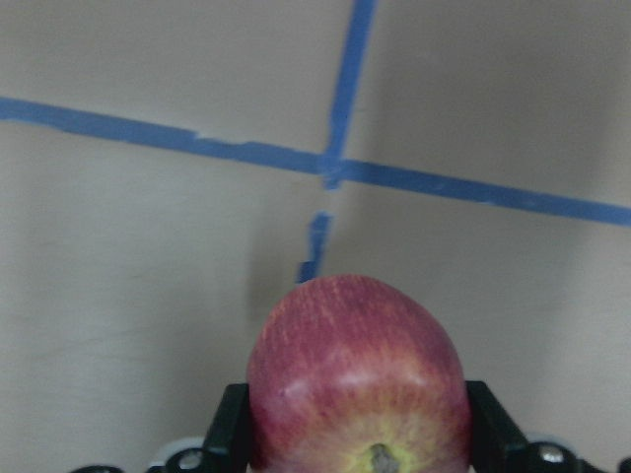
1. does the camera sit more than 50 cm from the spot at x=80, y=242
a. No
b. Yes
a.
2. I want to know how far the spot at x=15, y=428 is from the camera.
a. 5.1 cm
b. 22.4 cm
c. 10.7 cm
b.
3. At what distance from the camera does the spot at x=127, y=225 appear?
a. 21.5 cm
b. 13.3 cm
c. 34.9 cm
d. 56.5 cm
a.
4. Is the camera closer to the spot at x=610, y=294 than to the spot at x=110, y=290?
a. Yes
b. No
b.
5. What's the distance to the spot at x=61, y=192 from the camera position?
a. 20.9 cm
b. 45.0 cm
a.
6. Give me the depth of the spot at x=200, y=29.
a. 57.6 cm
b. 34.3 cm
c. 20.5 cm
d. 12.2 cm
c.
